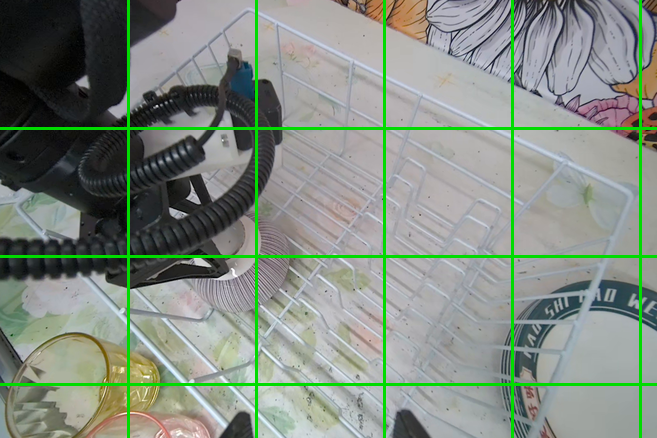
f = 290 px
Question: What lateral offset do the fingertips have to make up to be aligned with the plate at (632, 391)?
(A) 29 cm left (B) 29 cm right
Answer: B

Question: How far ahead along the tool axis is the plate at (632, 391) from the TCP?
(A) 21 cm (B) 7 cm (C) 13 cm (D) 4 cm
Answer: C

